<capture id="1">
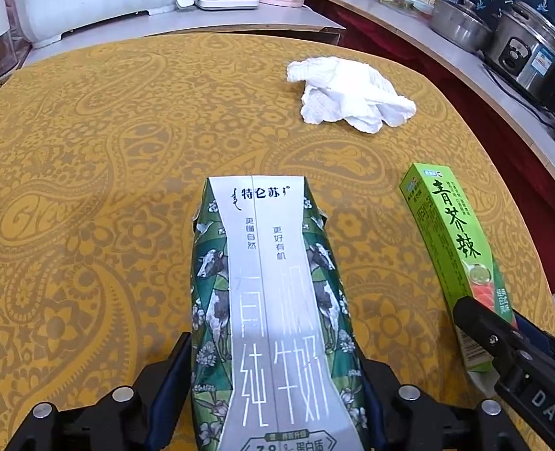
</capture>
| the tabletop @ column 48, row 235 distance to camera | 15.1cm |
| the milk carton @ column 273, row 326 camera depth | 8.5cm |
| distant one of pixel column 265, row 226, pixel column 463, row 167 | pixel column 463, row 167 |
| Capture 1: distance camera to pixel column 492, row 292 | 14.4cm |
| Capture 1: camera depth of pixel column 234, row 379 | 7.3cm |
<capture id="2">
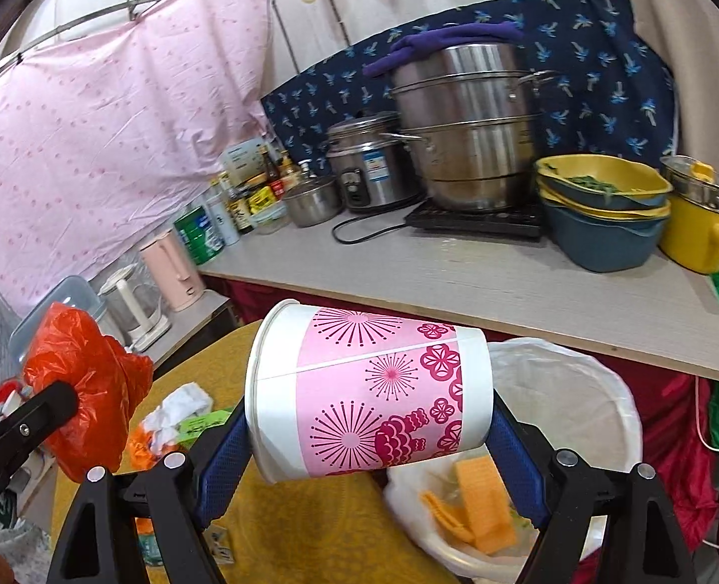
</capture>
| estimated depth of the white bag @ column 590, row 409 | 26.3cm |
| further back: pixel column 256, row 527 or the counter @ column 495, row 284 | the counter @ column 495, row 284 |
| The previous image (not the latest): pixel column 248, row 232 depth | 10.8cm |
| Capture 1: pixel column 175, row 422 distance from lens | 7.3cm |
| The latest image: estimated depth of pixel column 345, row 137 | 72.5cm |
